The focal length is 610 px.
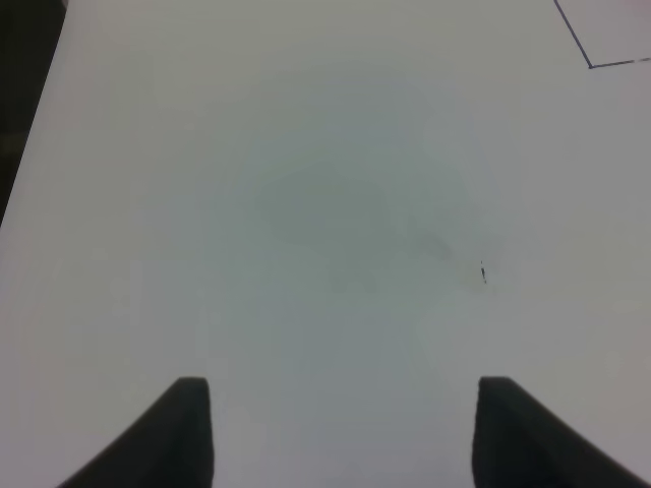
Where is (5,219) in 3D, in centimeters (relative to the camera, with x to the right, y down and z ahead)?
(-23.1, -2.1, 44.3)

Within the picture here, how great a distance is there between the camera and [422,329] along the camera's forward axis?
378mm

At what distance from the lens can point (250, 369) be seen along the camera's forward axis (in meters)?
0.371

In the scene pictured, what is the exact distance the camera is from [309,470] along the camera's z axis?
0.337 meters

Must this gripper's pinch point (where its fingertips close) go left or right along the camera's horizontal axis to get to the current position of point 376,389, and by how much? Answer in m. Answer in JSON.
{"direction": "right", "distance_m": 0.023}

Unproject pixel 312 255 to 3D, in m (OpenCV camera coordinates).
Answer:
(-0.012, 0.005, 0.412)

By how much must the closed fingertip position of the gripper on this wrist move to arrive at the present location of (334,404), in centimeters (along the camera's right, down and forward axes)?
(-0.2, 6.0, 23.2)

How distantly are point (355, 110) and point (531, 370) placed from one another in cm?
23.6

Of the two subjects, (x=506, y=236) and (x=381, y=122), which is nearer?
(x=506, y=236)

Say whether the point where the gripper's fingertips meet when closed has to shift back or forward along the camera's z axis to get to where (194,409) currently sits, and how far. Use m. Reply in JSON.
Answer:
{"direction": "back", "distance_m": 0.018}

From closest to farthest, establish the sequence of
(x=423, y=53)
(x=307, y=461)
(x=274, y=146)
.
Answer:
1. (x=307, y=461)
2. (x=274, y=146)
3. (x=423, y=53)

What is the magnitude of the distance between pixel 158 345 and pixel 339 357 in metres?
0.113

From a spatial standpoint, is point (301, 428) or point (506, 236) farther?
point (506, 236)

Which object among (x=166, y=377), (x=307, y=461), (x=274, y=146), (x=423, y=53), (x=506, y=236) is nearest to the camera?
(x=307, y=461)

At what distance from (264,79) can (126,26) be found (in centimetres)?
14.8

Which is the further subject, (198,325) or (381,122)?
(381,122)

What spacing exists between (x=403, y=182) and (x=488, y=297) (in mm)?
105

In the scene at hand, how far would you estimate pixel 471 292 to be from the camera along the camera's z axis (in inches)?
15.32

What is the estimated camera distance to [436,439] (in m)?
0.342

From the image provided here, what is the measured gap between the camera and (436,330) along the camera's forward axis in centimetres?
37.7

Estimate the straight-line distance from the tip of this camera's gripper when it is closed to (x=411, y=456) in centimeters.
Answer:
23.3

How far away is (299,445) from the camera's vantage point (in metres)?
0.345

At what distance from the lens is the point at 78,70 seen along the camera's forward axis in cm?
52.5

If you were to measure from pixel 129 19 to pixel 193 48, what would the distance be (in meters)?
0.076

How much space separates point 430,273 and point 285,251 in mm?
98

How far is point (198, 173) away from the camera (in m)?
0.456

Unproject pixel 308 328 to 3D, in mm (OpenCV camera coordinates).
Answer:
(-14, 50, 383)
